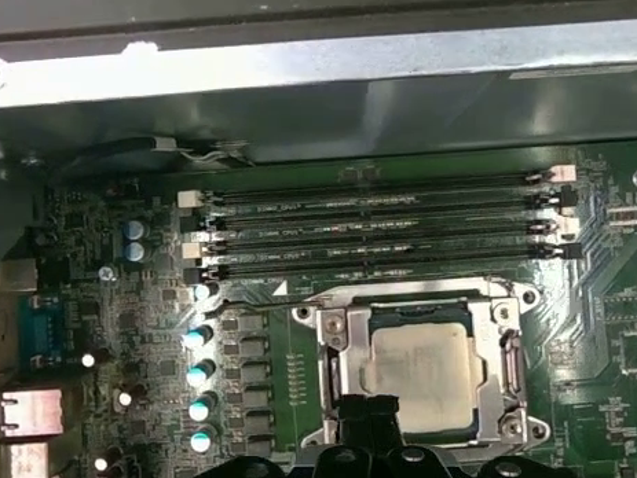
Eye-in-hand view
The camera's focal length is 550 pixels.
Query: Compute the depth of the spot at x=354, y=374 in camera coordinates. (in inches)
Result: 8.8 inches
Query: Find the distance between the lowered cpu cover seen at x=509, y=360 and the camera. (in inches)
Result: 8.7 inches
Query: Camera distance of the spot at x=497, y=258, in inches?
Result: 8.9 inches
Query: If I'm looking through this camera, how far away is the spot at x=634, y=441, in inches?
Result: 8.9 inches
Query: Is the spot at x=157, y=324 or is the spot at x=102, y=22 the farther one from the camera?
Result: the spot at x=157, y=324
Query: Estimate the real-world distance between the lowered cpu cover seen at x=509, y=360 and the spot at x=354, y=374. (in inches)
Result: 2.5 inches
